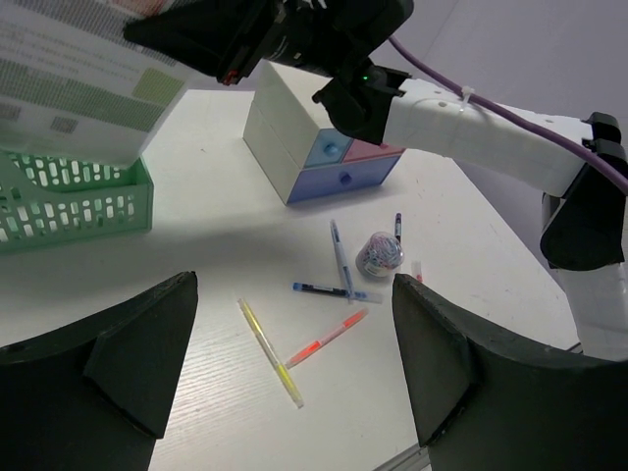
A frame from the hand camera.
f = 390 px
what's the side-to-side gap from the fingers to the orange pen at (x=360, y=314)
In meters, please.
right 0.082
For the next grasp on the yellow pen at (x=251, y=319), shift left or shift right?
left
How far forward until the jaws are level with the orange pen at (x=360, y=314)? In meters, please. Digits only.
0.187
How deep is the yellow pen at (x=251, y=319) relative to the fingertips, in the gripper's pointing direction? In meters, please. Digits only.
0.151
